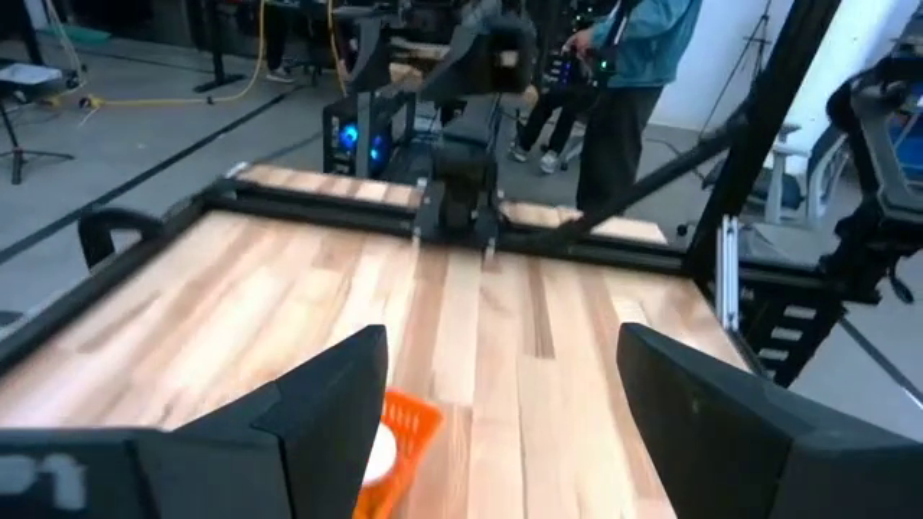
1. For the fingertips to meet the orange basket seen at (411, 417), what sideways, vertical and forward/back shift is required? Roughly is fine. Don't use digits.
Left five centimetres / down seventeen centimetres / forward nineteen centimetres.
